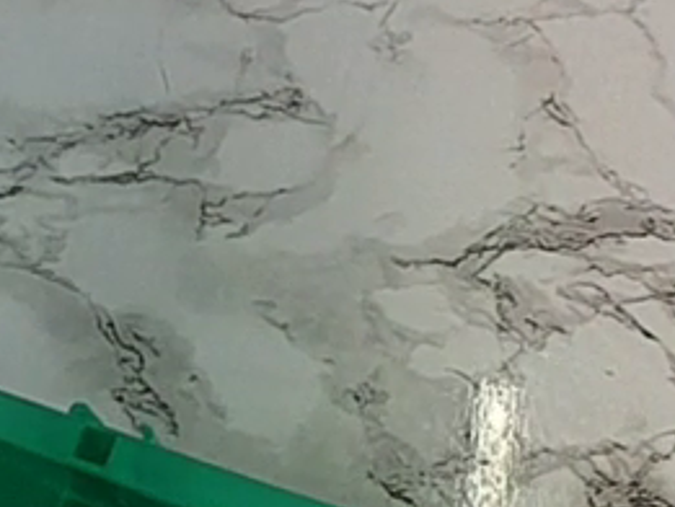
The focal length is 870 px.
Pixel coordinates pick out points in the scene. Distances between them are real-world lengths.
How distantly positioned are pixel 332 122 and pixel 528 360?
98 mm

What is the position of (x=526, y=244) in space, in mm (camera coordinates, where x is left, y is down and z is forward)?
(-59, -3, 269)

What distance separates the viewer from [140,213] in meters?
0.267

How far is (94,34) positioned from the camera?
29.5cm

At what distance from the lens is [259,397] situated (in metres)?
0.246

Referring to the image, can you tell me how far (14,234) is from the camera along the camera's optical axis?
0.263 meters

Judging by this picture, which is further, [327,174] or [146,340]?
[327,174]

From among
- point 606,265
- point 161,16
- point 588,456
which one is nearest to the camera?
point 588,456

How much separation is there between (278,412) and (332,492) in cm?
2.8

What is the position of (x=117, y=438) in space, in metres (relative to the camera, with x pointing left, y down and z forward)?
(0.042, 0.036, 0.162)

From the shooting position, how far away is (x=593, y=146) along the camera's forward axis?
11.21 inches

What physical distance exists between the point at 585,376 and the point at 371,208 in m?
0.083

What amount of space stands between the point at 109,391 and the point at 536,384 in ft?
0.410

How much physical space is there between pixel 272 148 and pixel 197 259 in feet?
0.147

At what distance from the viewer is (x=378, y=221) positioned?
0.886 ft

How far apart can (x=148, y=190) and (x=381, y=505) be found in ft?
0.396

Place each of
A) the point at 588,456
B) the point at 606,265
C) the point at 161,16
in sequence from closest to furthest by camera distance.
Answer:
the point at 588,456, the point at 606,265, the point at 161,16

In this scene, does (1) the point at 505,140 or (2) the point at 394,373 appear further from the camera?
(1) the point at 505,140

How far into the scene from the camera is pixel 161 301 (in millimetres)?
256

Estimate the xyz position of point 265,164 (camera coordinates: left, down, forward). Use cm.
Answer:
(2.3, -2.8, 27.6)

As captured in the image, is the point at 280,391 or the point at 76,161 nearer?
the point at 280,391

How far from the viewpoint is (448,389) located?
24.9 centimetres

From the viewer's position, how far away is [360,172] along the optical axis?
0.277 metres
